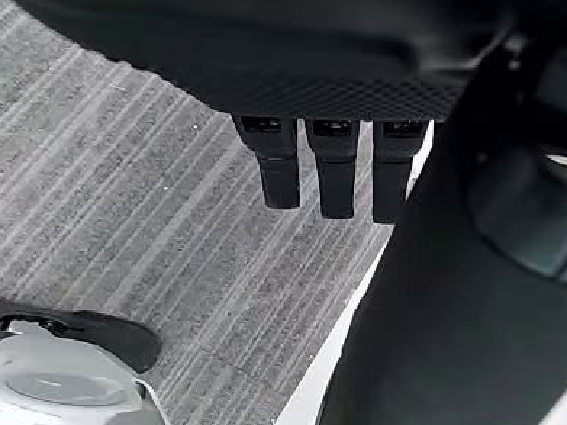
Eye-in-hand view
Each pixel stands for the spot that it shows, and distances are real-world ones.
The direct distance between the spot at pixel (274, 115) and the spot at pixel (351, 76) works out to 0.03m.
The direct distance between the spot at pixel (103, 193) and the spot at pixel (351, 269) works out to 0.35m.
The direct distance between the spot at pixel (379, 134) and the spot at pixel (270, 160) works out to 0.05m.
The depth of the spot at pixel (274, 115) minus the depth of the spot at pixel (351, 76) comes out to 0.03m.
